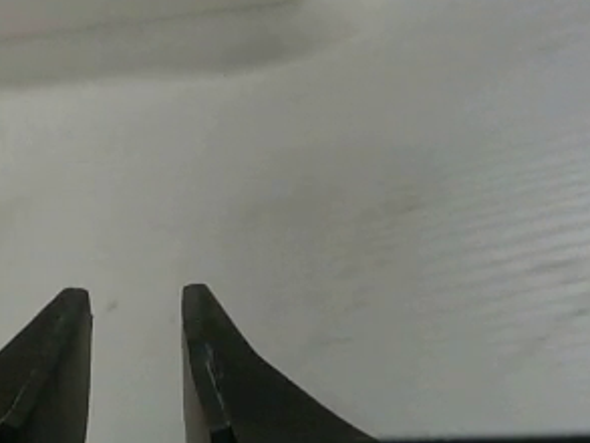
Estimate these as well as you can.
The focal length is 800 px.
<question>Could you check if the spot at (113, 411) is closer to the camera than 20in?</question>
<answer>yes</answer>
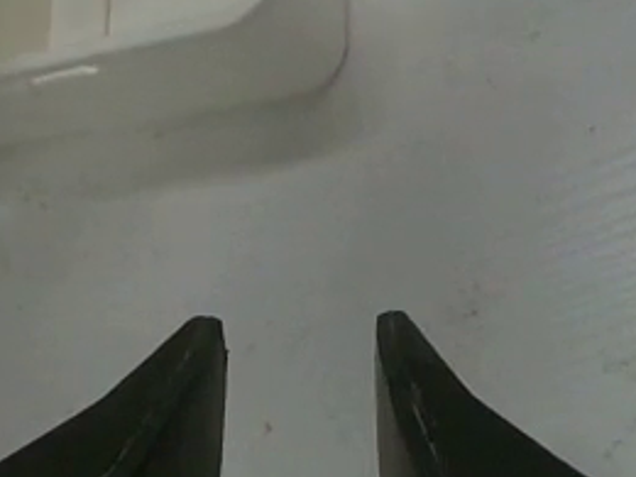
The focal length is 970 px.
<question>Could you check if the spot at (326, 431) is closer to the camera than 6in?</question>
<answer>no</answer>
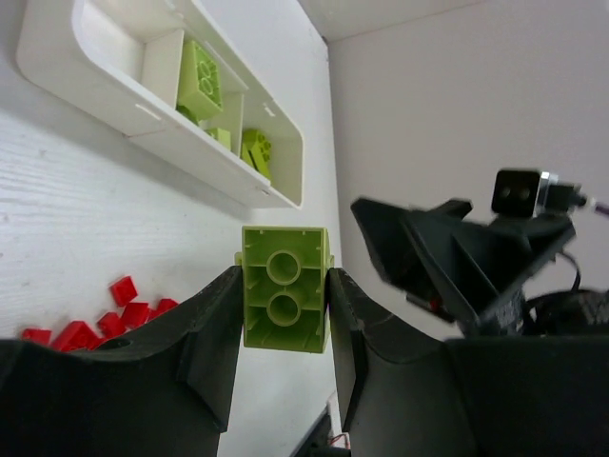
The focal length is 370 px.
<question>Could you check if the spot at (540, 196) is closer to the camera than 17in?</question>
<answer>yes</answer>
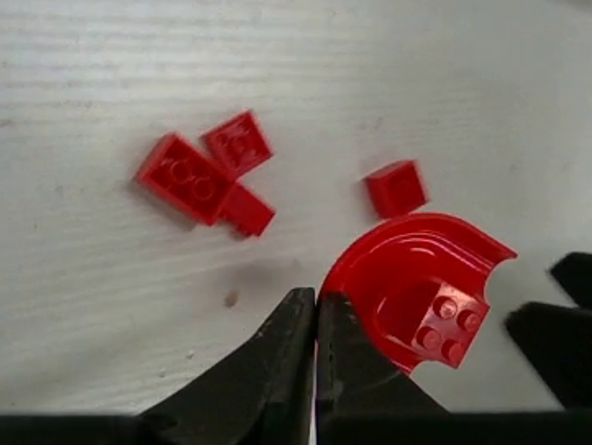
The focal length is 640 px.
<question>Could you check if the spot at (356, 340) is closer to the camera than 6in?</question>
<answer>yes</answer>
